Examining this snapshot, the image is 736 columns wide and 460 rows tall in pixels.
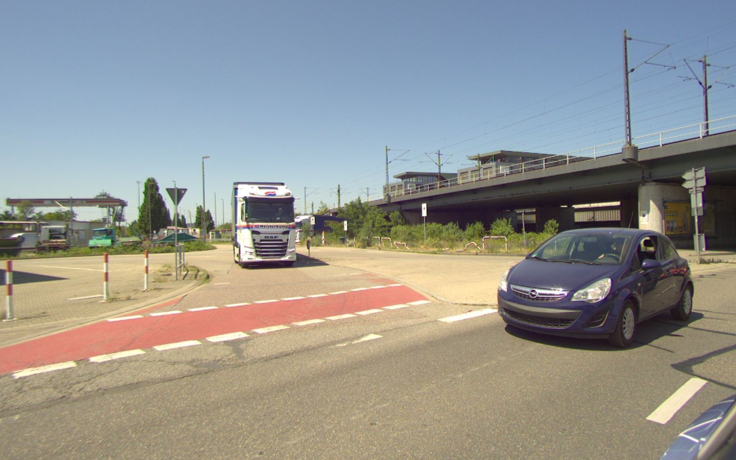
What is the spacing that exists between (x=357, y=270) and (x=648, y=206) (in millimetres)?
25502

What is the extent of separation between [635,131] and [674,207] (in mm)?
6243

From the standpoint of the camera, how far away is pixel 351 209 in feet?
174

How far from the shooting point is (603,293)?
17.5 feet

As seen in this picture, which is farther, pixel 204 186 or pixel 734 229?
pixel 204 186

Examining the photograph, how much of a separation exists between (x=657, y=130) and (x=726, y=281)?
21796 mm

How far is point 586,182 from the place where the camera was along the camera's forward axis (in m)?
37.3

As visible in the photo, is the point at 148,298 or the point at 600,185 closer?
the point at 148,298

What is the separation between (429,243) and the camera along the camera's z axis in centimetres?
3519

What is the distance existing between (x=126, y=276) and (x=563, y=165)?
3434cm

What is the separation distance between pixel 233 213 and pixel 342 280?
10242 millimetres

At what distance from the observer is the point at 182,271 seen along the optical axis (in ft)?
50.2

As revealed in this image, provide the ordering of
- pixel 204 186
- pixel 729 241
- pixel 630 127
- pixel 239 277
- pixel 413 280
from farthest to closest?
pixel 204 186
pixel 729 241
pixel 630 127
pixel 239 277
pixel 413 280

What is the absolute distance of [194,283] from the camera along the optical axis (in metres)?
12.4

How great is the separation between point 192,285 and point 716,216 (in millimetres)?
39370

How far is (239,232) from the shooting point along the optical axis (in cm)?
2169

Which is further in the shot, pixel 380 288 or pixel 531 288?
pixel 380 288

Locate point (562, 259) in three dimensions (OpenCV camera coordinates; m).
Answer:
(2.78, 0.41, 6.22)

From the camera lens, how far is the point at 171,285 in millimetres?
11855

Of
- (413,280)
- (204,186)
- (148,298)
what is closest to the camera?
(148,298)

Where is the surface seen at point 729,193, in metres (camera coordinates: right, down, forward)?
(29.42, -2.84, 35.77)

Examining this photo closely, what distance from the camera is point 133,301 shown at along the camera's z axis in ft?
29.4

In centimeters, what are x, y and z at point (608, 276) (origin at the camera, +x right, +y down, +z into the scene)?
(298, 56, 540)
